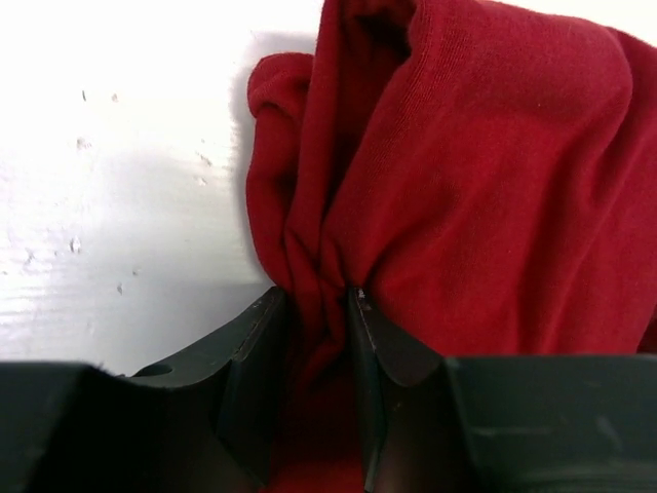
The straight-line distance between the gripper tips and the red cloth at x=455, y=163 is 67 mm.
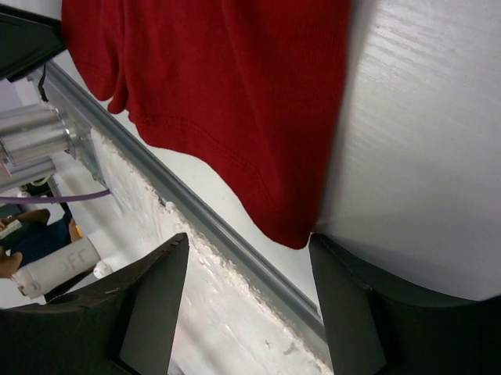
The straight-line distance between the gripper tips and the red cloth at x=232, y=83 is 73 mm.
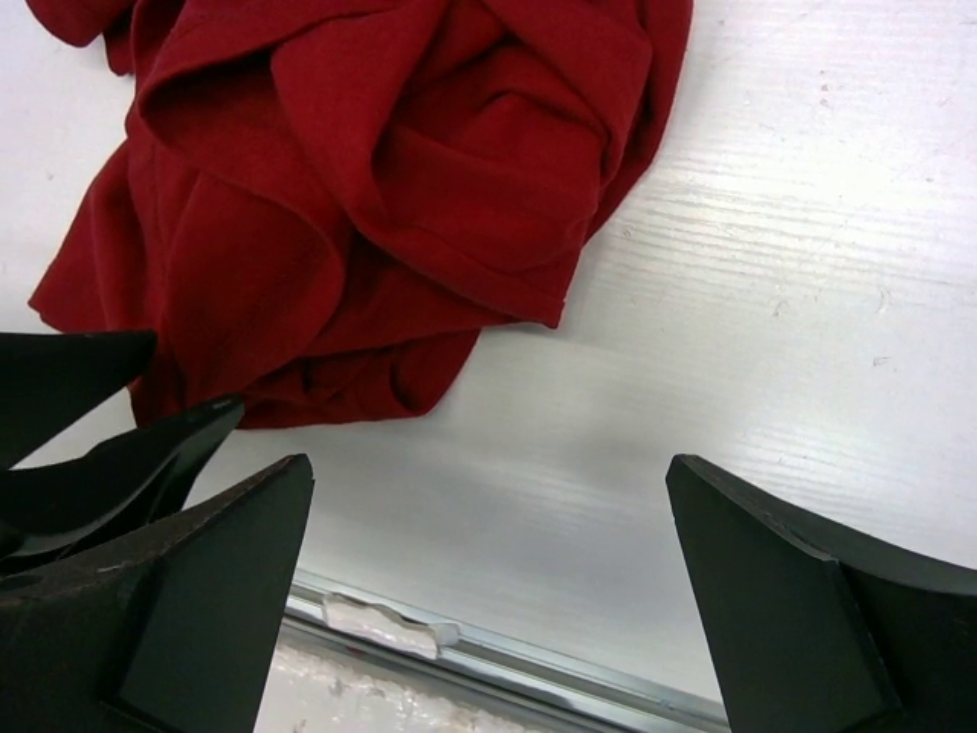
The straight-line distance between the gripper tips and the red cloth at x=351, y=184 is 91 mm.
